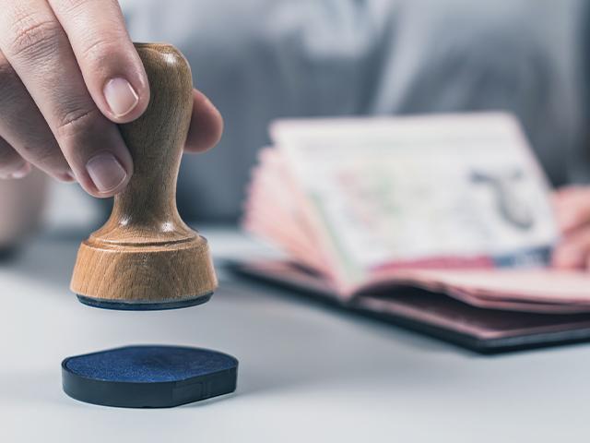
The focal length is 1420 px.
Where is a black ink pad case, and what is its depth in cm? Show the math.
Pixel: (148, 377)
Edges: (62, 378), (237, 373)
Span in the image = sqrt((237 - 62)^2 + (378 - 373)^2) = 175 px
Physical span ≈ 5.3 cm
Distance = focal length * physical span / span in the image = 1420 * 5.3 / 175 = 43.0 cm
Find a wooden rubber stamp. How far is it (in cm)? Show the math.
Pixel: (150, 209)
Edges: (137, 309), (171, 47)
Span in the image = sqrt((171 - 137)^2 + (309 - 47)^2) = 264 px
Physical span ≈ 7.8 cm
Distance = focal length * physical span / span in the image = 1420 * 7.8 / 264 = 42.0 cm
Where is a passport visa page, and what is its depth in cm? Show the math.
Pixel: (419, 193)
Edges: (292, 173), (552, 215)
Span in the image = sqrt((552 - 292)^2 + (215 - 173)^2) = 263 px
Physical span ≈ 12.0 cm
Distance = focal length * physical span / span in the image = 1420 * 12.0 / 263 = 64.8 cm
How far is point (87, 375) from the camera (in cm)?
42.5
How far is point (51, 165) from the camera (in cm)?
45.6
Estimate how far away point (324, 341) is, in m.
0.517
